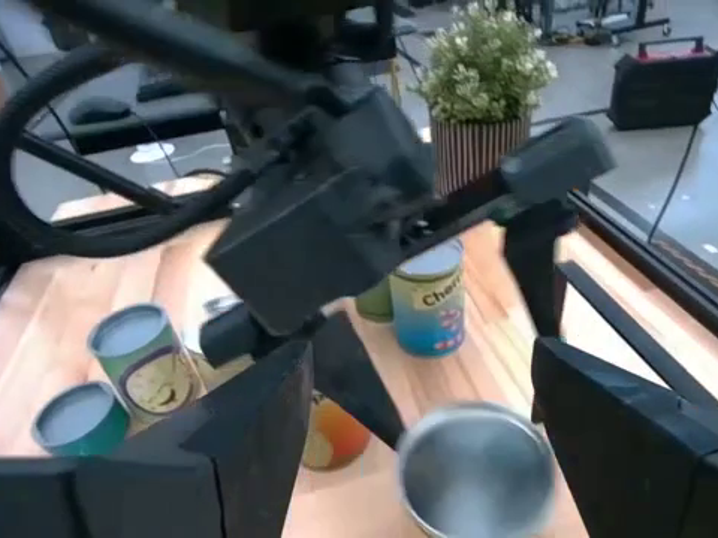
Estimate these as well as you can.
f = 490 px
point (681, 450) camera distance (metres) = 0.059
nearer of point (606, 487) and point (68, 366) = point (606, 487)
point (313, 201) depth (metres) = 0.141
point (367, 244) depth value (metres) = 0.146
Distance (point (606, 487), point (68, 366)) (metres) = 0.547
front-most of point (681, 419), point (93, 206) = point (681, 419)
